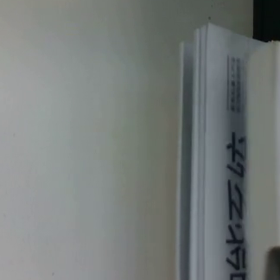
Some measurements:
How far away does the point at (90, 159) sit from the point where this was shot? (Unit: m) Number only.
0.290
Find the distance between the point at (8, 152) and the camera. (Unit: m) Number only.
0.262
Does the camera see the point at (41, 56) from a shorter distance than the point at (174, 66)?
yes
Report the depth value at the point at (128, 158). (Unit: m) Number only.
0.306
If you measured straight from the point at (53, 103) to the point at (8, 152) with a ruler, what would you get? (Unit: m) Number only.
0.038
